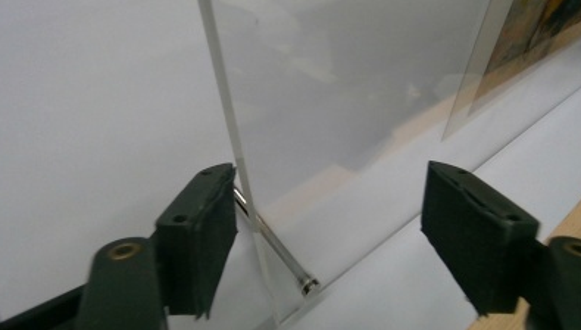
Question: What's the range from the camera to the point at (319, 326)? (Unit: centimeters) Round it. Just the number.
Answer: 12

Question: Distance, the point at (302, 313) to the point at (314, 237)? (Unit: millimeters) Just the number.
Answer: 29

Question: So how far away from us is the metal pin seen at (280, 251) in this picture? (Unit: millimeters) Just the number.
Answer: 129

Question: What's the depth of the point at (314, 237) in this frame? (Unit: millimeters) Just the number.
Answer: 130

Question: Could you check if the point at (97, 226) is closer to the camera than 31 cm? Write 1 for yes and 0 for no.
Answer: 1

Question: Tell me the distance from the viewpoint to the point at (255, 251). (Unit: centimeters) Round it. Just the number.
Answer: 13

